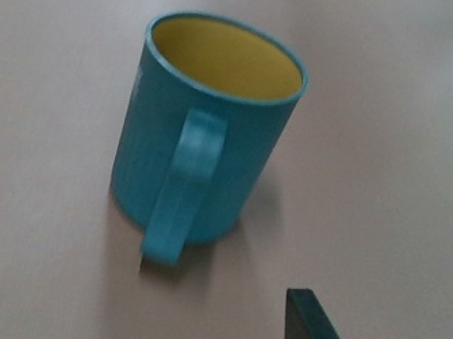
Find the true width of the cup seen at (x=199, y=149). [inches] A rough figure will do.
I'd say 3 inches.
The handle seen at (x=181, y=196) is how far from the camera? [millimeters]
About 221 millimeters.
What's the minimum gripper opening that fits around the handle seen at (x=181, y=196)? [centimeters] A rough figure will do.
About 2 centimeters.
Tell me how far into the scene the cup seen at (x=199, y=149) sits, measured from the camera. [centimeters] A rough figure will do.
Close to 21 centimeters.
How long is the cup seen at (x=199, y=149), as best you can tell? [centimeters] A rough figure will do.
Probably 12 centimeters.
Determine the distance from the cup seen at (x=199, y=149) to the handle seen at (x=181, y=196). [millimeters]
I get 24 millimeters.
